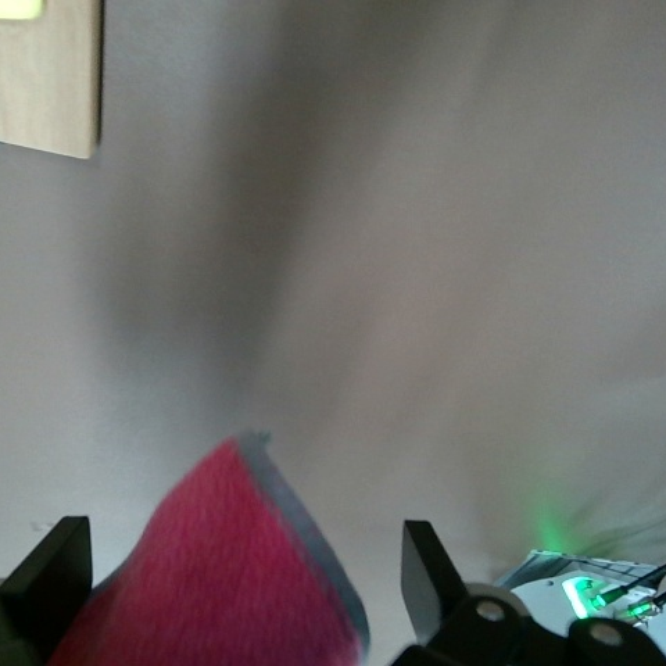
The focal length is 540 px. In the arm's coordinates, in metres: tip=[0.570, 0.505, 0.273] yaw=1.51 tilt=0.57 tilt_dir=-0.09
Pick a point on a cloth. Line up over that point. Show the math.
Cloth: pixel (233, 569)
Spot straight below the gripper: (273, 175)
Error right in the picture ≈ -0.003 m
Error up in the picture ≈ 0.017 m, after correcting for the viewing angle (in raw pixels, the point is below the landing spot)
Picture right, in the arm's axes = (cos(yaw), sin(yaw)) = (cos(1.51), sin(1.51)) = (0.061, 0.998)
Picture up, in the arm's axes = (-sin(yaw), cos(yaw)) = (-0.998, 0.061)
Move = error right * picture right + error up * picture up = -0.003 * (0.061, 0.998) + 0.017 * (-0.998, 0.061) = (-0.017, -0.002) m
New position = tip + move = (0.570, 0.505) + (-0.017, -0.002) = (0.553, 0.503) m
Distance to move = sqrt((-0.017)^2 + (-0.002)^2) = 0.017 m
Lined up before the move (within 0.02 m)? 0.017 < 0.02, so yes
